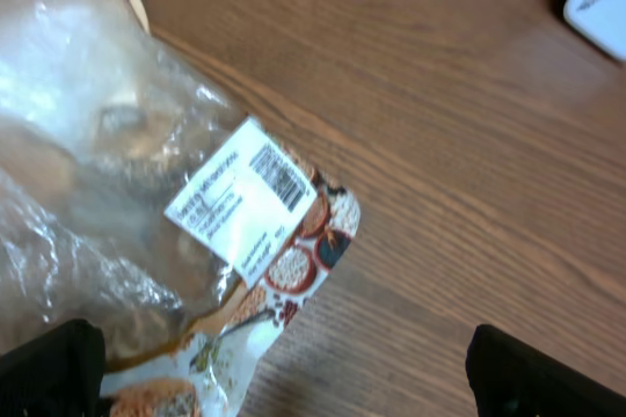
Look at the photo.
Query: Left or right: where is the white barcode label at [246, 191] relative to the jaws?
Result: left
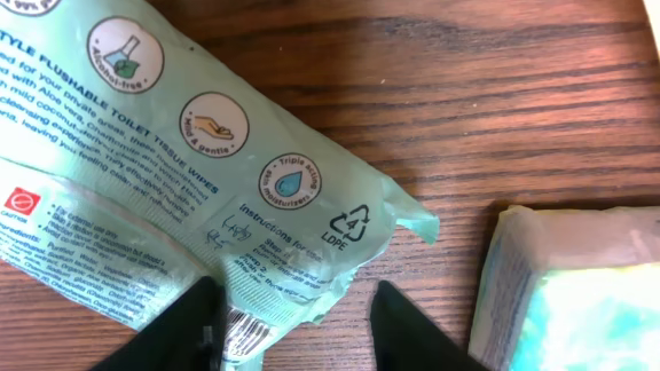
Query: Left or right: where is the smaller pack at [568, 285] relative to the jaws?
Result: right
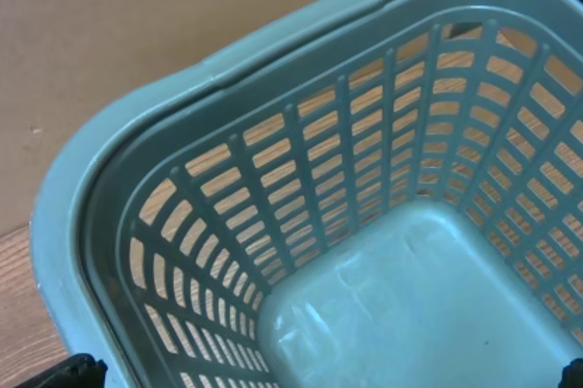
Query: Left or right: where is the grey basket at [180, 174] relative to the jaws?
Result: left
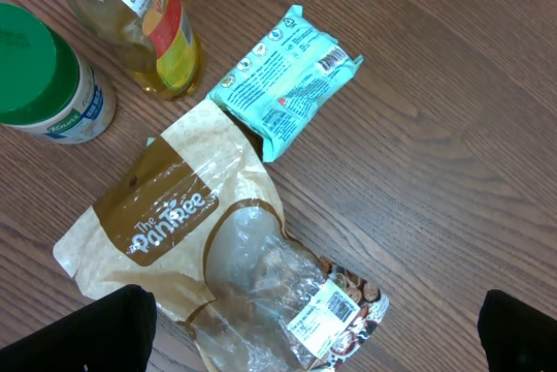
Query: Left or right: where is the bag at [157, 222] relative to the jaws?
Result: left
